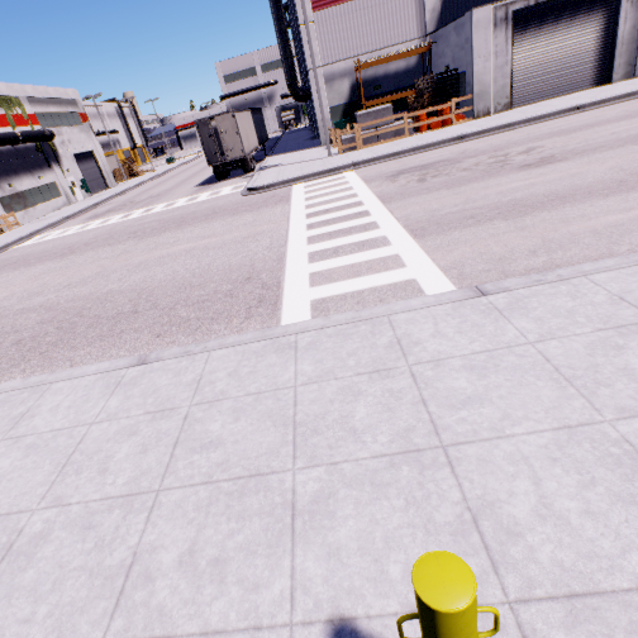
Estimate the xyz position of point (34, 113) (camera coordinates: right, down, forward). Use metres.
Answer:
(-28.02, -20.18, 38.62)

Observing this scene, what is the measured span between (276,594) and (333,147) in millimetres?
28609

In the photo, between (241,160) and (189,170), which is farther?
(189,170)

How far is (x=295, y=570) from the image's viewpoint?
9.01 ft

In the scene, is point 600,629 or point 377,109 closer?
point 600,629

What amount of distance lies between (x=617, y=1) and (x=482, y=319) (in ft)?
84.4

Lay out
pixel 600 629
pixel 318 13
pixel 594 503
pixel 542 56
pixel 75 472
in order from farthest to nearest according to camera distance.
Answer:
1. pixel 318 13
2. pixel 542 56
3. pixel 75 472
4. pixel 594 503
5. pixel 600 629

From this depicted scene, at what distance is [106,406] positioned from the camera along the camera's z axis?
507 cm

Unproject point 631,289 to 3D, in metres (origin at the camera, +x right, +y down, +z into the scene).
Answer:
(3.65, -0.34, 5.10)

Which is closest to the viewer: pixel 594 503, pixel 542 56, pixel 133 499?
pixel 594 503

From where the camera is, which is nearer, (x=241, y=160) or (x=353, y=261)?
(x=353, y=261)

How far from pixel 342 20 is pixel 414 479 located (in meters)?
32.1

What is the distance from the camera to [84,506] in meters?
3.61

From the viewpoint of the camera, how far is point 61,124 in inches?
1680

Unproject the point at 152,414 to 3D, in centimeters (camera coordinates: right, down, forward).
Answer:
(-203, 116, 472)

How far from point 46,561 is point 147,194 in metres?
34.4

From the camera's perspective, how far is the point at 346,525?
2.98 m

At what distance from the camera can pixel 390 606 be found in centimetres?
245

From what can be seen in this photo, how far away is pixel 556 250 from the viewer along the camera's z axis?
712cm

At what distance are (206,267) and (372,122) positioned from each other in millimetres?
16528

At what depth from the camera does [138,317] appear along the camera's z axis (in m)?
8.47

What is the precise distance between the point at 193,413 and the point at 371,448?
2168 millimetres

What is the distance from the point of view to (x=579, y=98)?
21.2 meters
